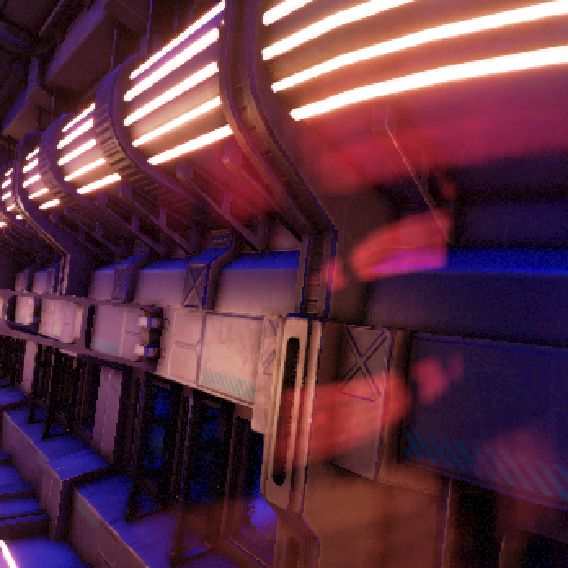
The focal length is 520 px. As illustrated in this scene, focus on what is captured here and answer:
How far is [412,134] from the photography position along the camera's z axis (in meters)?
2.42

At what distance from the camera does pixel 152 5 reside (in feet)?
23.4

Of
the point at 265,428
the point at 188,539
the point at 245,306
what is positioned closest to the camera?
the point at 265,428

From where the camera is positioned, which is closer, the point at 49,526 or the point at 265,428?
the point at 265,428

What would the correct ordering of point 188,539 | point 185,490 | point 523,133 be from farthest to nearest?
point 188,539
point 185,490
point 523,133

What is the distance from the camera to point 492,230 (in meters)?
2.60

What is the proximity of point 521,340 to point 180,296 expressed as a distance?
10.9 feet

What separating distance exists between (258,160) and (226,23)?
0.68 meters

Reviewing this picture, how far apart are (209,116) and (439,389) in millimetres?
1971

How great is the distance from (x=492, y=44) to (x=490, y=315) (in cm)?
117

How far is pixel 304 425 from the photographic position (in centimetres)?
271

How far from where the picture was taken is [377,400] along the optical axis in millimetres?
2497

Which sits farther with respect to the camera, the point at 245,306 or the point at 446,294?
the point at 245,306

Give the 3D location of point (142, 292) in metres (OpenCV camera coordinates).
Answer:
(-1.38, 0.12, 5.69)

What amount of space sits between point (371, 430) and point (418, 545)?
0.90 m

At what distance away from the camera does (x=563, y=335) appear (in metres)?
2.14

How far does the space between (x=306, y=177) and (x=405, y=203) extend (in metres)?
0.66

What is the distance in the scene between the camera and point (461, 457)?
225cm

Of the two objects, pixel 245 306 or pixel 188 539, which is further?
pixel 188 539

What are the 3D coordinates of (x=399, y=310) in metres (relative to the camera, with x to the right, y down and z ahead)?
(0.64, 0.15, 2.78)

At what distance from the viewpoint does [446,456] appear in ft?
7.58

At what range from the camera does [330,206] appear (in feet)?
9.38

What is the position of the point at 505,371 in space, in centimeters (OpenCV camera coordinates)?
(98, 39, 216)
